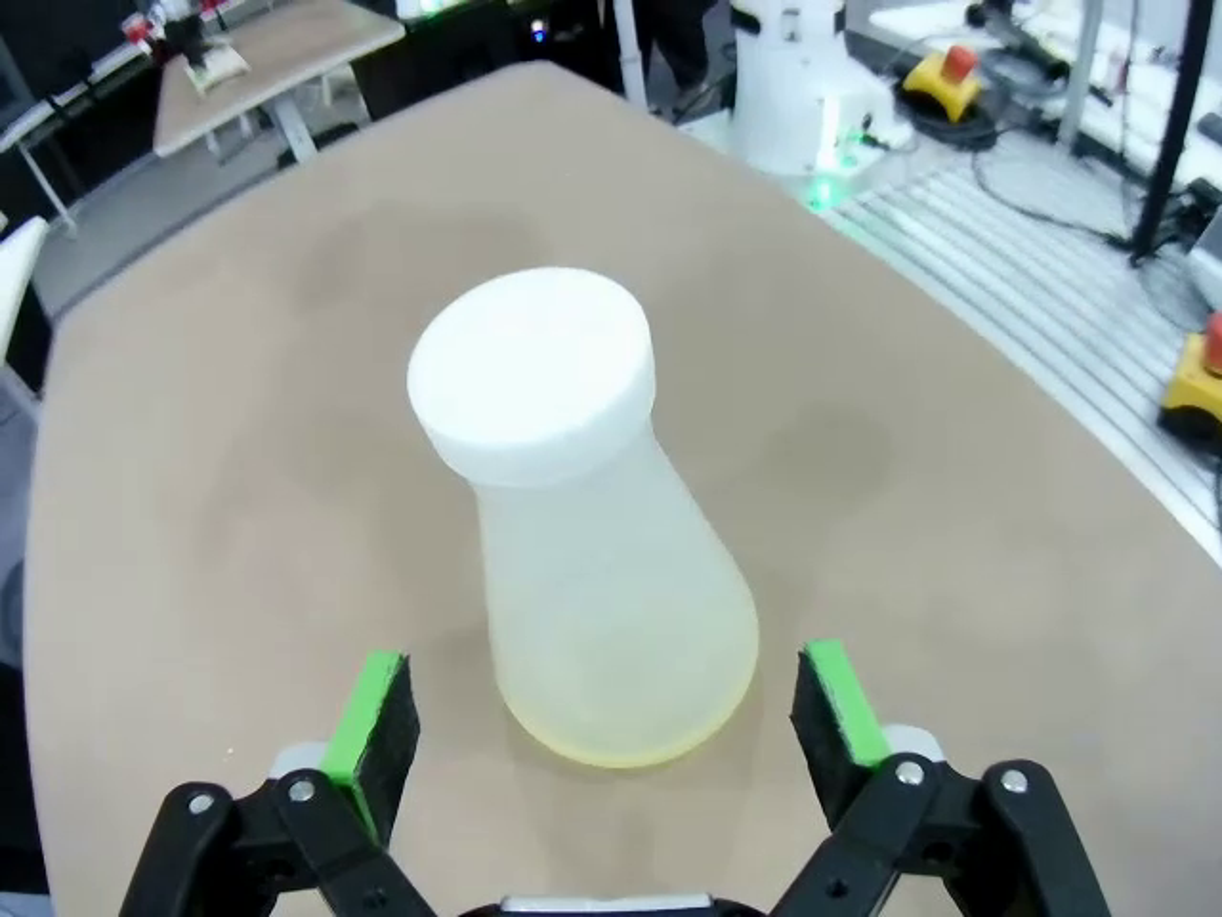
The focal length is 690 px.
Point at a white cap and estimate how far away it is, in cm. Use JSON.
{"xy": [531, 371], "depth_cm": 13.1}
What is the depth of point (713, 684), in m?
0.222
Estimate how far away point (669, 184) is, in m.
0.462
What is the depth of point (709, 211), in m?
0.436
